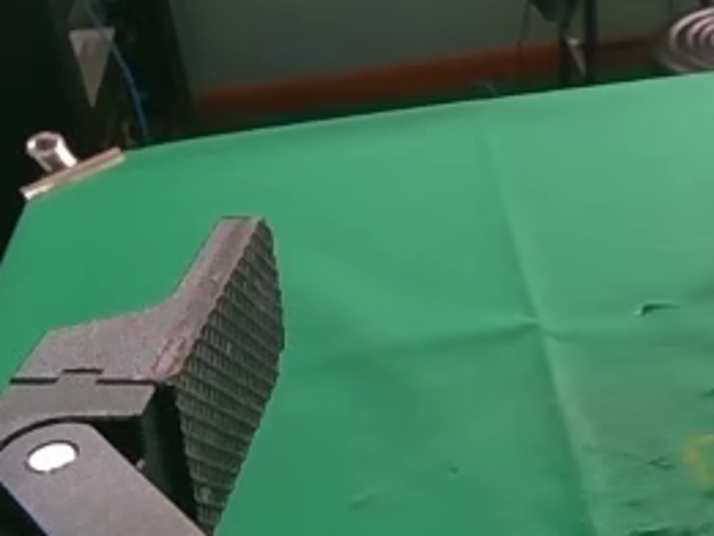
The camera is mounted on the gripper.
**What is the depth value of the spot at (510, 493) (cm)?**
Close to 60.7 cm.

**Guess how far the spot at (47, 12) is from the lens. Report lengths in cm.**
The depth is 178.5 cm.

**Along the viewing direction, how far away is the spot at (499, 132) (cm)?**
Close to 88.8 cm.

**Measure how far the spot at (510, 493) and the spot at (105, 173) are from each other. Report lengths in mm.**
About 452 mm apart.

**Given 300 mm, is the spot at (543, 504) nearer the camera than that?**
No.

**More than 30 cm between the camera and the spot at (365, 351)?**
Yes.

